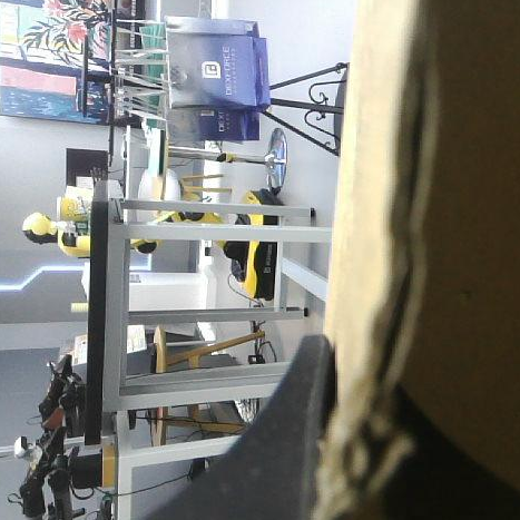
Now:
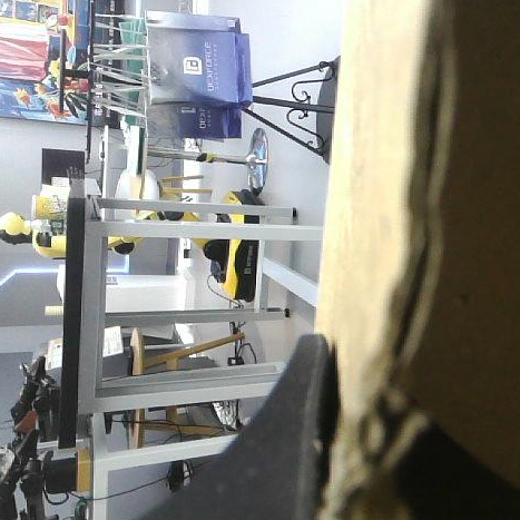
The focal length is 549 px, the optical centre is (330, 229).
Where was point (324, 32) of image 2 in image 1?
[341, 33]
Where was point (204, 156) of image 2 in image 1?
[223, 156]
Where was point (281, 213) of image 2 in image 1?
[299, 213]
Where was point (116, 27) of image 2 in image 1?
[137, 32]
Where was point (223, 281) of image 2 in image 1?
[243, 280]
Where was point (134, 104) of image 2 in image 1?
[154, 107]
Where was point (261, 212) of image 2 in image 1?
[279, 212]
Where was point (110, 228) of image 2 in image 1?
[133, 231]
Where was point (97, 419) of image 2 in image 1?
[121, 416]
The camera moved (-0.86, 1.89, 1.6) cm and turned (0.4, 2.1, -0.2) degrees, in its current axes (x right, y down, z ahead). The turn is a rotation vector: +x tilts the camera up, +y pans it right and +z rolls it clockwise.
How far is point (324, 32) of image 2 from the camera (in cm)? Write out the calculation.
Same point in image 1: (341, 33)
Lens distortion: small
Corrected for the turn = (341, 33) rotated by (-0.4, -2.1, 0.2) degrees = (322, 37)
Disparity in y = 37 - 32 = 5 px, too small to triangulate
Estimated depth ≈ 245.3 cm
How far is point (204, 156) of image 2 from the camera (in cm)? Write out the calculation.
Same point in image 1: (223, 156)
Lens distortion: small
Corrected for the turn = (223, 156) rotated by (-0.4, -2.1, 0.2) degrees = (202, 159)
Disparity in y = 159 - 156 = 3 px, too small to triangulate
Estimated depth ≈ 365.8 cm
